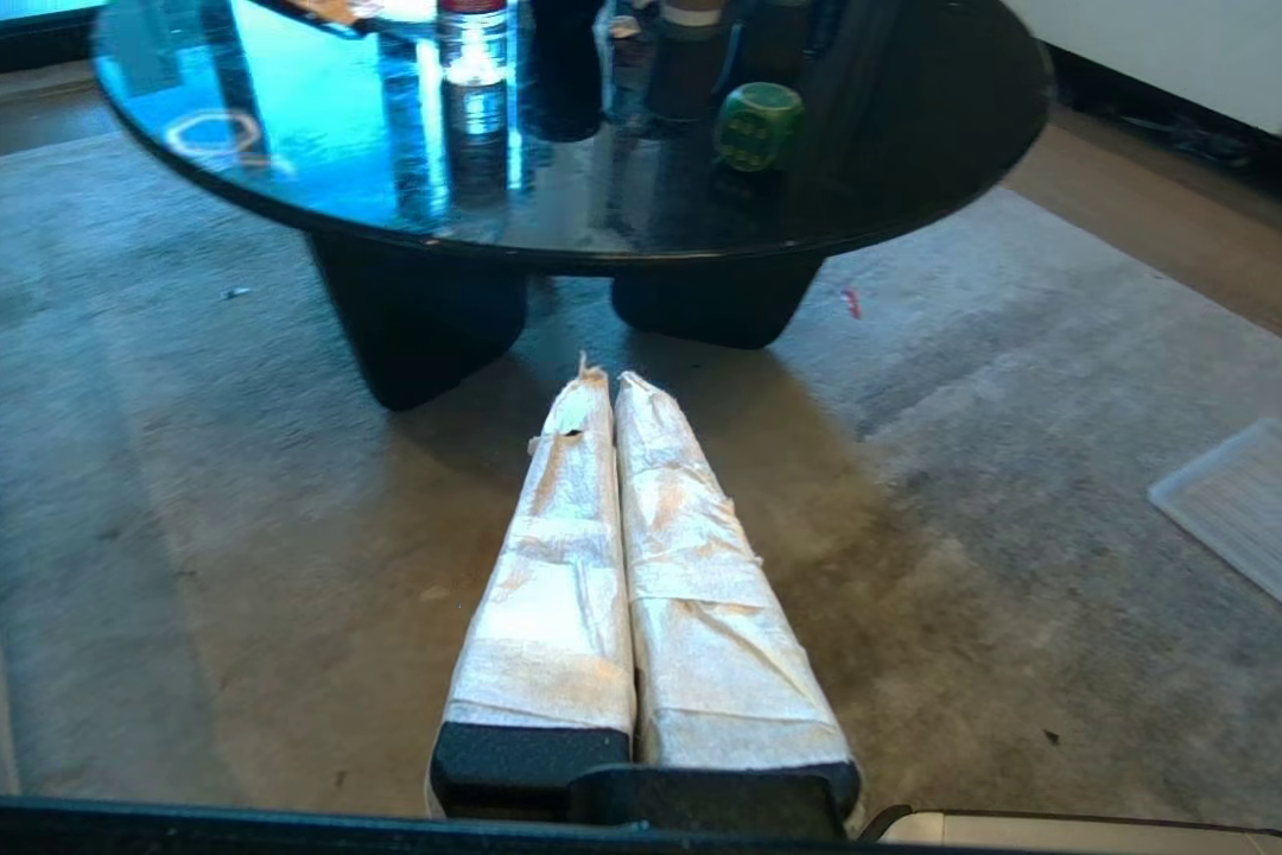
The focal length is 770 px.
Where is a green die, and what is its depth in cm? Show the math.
Position in the image: (760, 116)
Opposite edges: (735, 169), (778, 84)
Apparent span = sqrt((778 - 735)**2 + (169 - 84)**2) = 95 px
True span ~ 6.8 cm
Distance = focal length * true span / apparent span = 770 * 6.8 / 95 = 55.1 cm
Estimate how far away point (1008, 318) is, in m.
1.182
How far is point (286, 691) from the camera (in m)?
0.769
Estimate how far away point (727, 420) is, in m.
1.028
